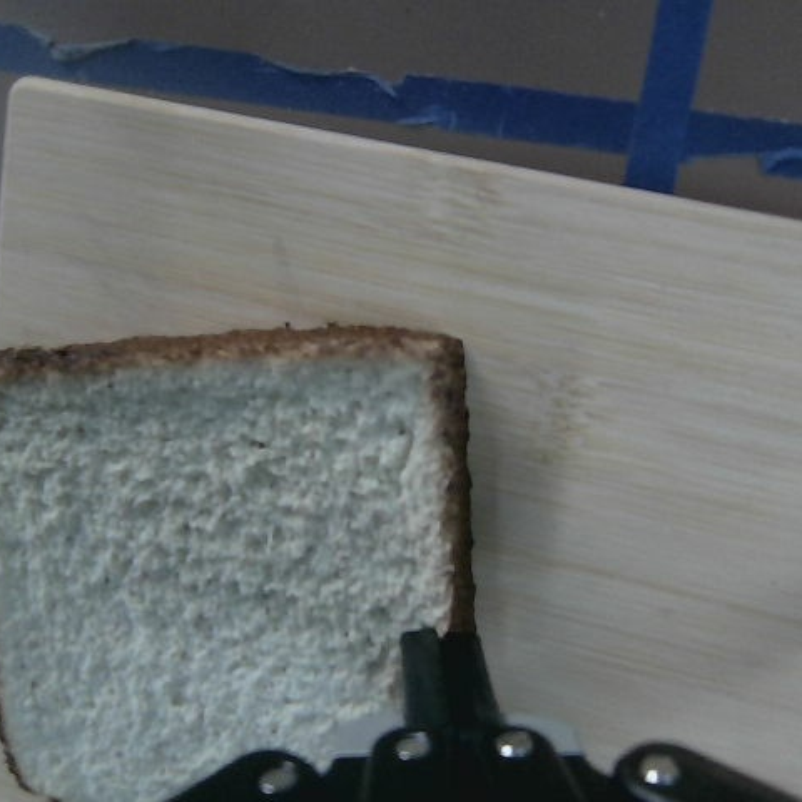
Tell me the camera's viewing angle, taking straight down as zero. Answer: 14 degrees.
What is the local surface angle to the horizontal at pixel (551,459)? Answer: 1 degree.
